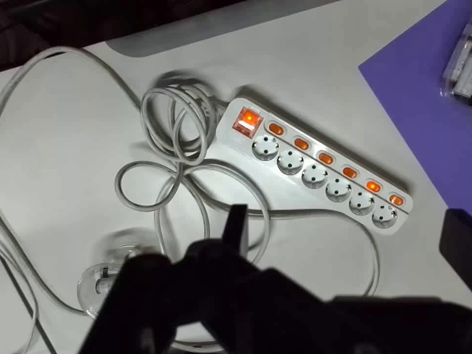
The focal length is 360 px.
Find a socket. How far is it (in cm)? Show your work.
Pixel: (315, 172)
Edge pixels: (301, 176), (327, 176)
Size in the image = 327 − 301 = 26 px
Actual size ≈ 3.9 cm
Distance = focal length × actual size / size in the image = 360 × 3.9 / 26 = 54.0 cm
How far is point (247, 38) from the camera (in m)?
0.51
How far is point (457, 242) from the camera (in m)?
0.15
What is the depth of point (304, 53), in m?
0.52
